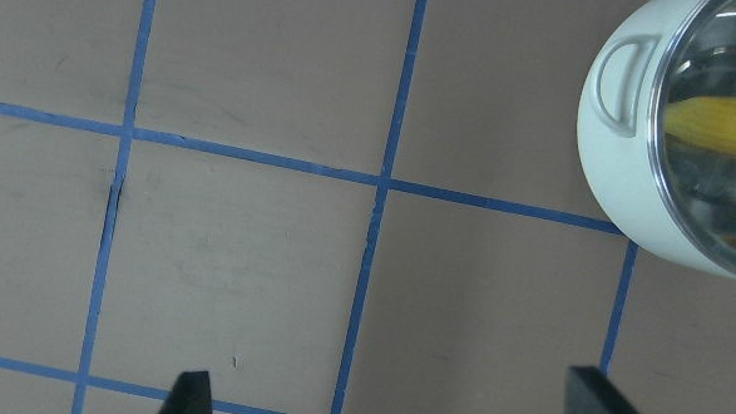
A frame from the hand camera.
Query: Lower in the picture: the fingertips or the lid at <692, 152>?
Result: The fingertips are lower in the picture.
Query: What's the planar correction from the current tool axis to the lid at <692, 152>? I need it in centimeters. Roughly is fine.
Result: You'd move 28cm to the right and 4cm up.
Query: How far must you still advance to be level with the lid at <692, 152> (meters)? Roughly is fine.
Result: Approx. 0.32m.
